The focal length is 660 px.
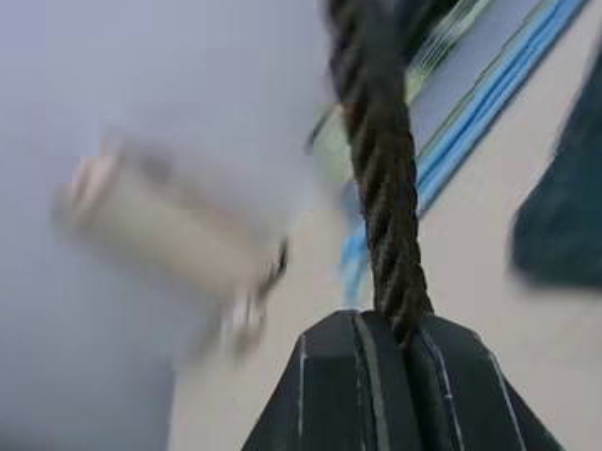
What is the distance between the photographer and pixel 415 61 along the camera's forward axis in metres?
0.511

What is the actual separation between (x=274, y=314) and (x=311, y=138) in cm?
18.0

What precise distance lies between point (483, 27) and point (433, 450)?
0.446 m

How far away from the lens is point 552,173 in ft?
1.084

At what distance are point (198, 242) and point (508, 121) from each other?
0.311m

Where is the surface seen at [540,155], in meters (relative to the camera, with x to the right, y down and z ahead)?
(0.136, -0.040, 0.371)

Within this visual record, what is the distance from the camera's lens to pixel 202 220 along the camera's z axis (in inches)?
24.23

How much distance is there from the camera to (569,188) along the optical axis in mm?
313

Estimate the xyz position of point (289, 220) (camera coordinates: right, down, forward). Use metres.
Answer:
(-0.011, -0.003, 0.656)

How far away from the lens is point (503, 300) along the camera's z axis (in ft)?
1.056

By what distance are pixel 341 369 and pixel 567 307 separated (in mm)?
234

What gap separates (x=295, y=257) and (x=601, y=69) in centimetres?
34.9

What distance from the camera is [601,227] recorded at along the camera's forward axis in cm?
27.8

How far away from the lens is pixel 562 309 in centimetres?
27.8

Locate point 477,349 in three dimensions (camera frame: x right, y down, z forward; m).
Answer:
(0.020, 0.014, 0.074)

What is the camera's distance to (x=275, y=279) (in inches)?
25.36

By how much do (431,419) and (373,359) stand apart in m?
0.010

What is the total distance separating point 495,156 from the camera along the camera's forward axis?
41.7 centimetres
